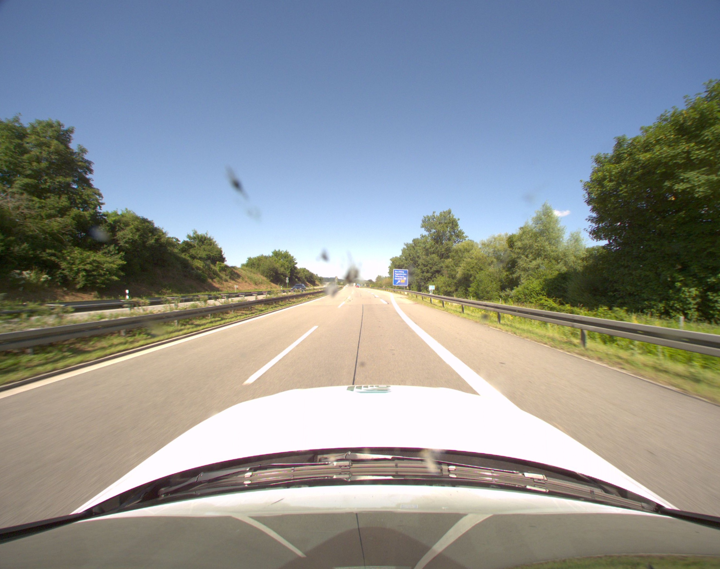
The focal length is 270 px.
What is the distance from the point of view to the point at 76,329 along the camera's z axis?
5.80 meters

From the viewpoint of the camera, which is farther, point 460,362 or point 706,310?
point 706,310

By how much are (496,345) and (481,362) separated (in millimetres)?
1782

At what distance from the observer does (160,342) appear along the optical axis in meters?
7.58

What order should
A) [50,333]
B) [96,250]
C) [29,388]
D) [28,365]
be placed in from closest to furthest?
[29,388]
[28,365]
[50,333]
[96,250]

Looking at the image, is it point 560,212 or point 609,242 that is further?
point 560,212

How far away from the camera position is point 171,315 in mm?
8599

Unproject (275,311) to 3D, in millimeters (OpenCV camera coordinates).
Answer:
(-5525, 1761, 16666)

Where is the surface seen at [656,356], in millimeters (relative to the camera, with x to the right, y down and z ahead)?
(6128, 1517, 5656)

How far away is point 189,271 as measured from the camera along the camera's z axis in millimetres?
41239

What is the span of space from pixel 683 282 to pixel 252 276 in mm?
70228

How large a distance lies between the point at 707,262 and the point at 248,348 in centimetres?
2177

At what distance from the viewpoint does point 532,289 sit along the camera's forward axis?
29.9 meters

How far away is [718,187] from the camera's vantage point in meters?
11.9

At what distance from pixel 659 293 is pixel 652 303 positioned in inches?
26.8

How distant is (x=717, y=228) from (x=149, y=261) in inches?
1887

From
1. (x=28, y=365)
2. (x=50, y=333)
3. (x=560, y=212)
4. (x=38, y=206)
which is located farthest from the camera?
(x=560, y=212)

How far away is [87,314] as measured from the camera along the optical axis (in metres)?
6.90

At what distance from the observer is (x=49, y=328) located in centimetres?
527

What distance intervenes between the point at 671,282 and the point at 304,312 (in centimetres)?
2116

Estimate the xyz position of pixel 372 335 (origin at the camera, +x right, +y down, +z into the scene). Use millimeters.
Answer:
(213, 1570, 8108)

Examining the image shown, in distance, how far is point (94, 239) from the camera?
25639mm

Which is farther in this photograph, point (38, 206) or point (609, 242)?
point (38, 206)
